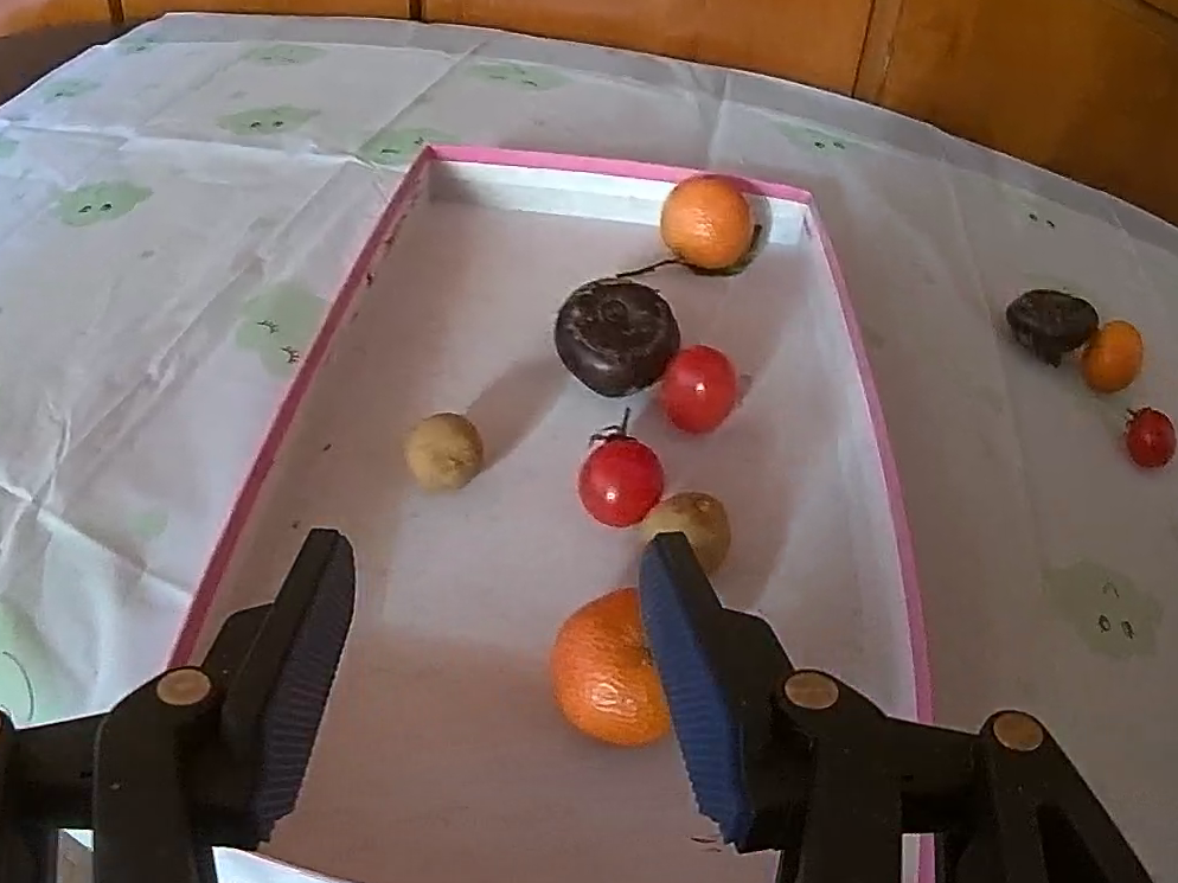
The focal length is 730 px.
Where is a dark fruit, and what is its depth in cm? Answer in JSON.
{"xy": [614, 333], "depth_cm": 24.7}
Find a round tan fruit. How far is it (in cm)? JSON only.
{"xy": [442, 446], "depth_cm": 21.5}
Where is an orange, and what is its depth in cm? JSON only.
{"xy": [607, 686], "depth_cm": 15.1}
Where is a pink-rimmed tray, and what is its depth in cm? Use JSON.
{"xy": [449, 788], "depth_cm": 16.0}
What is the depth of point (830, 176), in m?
0.388
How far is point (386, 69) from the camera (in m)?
0.478
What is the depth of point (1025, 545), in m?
0.210
